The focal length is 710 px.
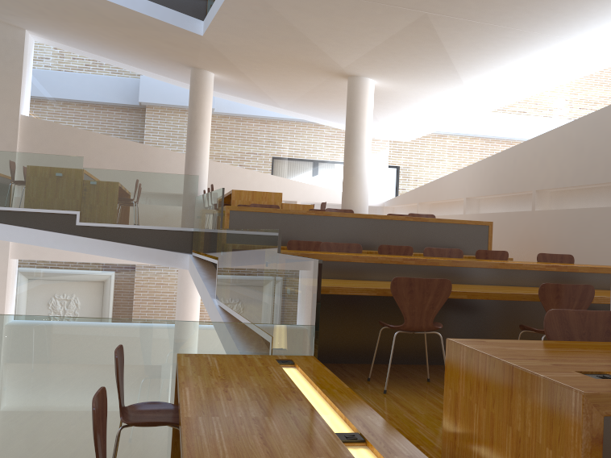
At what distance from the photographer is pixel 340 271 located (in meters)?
5.25

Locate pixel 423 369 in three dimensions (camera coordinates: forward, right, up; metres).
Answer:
(5.11, 0.84, -1.00)

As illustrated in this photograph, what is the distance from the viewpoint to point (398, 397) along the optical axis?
13.6ft

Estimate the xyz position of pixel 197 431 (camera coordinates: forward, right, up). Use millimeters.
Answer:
(2436, -363, -678)

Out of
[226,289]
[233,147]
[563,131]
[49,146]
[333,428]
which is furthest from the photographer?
[233,147]

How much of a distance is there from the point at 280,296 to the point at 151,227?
5.66 metres

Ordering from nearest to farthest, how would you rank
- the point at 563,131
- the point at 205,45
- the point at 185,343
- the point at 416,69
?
1. the point at 185,343
2. the point at 563,131
3. the point at 416,69
4. the point at 205,45

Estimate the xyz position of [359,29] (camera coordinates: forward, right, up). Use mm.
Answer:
(8578, 661, 2423)

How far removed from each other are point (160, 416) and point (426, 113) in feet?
33.5

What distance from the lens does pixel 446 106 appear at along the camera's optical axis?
12.1m

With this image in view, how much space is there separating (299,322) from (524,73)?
21.0 feet

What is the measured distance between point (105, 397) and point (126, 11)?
349 inches

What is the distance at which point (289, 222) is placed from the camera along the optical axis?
8.05 meters

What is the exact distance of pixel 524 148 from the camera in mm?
9356

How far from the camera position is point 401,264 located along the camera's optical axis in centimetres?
533

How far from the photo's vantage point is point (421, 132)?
539 inches

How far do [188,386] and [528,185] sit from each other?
7.08 meters

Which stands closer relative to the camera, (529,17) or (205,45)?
(529,17)

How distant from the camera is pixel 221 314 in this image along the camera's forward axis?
7306 millimetres

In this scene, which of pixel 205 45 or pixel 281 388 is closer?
pixel 281 388

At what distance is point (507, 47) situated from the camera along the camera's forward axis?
8441 mm

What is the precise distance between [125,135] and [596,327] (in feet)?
43.6

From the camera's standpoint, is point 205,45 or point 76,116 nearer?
point 205,45
